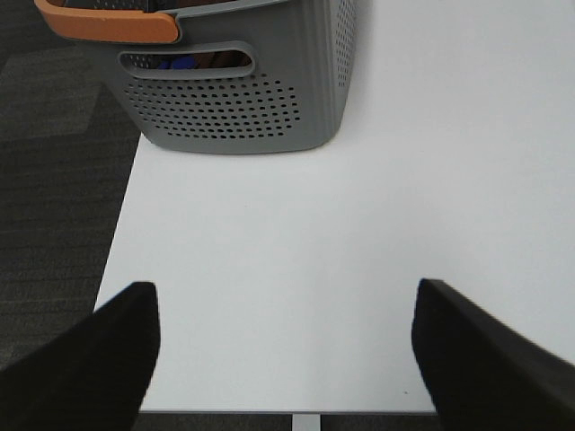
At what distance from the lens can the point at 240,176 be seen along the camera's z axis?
0.496 m

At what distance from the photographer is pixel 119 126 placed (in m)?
1.754

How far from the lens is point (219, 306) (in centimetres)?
41.6

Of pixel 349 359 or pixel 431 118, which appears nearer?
pixel 349 359

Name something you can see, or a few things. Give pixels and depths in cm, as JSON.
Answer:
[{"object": "grey basket", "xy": [238, 100], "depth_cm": 42.5}]

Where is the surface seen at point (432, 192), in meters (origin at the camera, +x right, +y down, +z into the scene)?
(0.145, -0.003, 0.438)

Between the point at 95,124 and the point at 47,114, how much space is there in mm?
262

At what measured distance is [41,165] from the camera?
1723mm

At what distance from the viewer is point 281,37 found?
1.168 feet

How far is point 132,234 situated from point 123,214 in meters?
0.033

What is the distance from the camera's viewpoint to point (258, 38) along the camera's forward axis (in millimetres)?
357

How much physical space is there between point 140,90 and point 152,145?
0.118m

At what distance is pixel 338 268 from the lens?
1.358 ft

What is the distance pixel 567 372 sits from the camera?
0.076 meters

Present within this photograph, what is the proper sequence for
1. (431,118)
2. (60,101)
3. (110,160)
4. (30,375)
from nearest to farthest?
1. (30,375)
2. (431,118)
3. (110,160)
4. (60,101)

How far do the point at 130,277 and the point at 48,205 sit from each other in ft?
4.419

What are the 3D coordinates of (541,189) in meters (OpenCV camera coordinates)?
(0.238, -0.006, 0.417)

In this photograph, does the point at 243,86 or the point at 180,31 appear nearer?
the point at 180,31
